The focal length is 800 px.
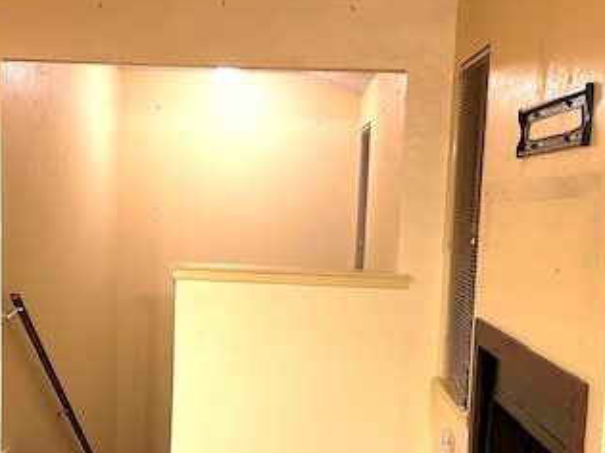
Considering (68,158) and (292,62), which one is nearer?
(292,62)

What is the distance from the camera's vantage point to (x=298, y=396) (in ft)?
12.8

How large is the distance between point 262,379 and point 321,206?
277 cm

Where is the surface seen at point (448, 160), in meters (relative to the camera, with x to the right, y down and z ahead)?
(0.69, -0.31, 3.92)

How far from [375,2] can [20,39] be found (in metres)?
1.68

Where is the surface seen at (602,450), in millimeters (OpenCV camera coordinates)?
(674, 506, 1813)

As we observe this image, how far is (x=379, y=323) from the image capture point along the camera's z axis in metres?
3.91

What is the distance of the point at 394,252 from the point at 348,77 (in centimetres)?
221

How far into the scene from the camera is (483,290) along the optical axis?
2.99m

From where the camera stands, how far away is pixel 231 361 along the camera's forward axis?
3892 mm

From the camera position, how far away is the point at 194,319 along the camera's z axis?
153 inches

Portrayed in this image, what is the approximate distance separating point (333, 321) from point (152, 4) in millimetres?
1728

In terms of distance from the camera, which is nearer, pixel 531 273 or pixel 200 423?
pixel 531 273

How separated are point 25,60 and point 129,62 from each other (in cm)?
50

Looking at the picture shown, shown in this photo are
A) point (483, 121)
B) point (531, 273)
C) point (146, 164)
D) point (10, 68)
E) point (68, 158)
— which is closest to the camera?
point (531, 273)

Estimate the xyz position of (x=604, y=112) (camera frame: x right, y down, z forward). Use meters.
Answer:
(0.70, -0.26, 1.95)

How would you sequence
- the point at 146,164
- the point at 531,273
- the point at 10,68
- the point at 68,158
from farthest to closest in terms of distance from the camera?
the point at 146,164 → the point at 68,158 → the point at 10,68 → the point at 531,273

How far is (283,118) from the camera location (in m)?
6.46

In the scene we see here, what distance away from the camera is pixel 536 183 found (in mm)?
2430

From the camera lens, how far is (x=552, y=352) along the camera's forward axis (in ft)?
7.14

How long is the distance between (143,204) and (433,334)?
326 centimetres

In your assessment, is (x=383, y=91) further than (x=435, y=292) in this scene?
Yes

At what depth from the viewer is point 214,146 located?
21.1 ft
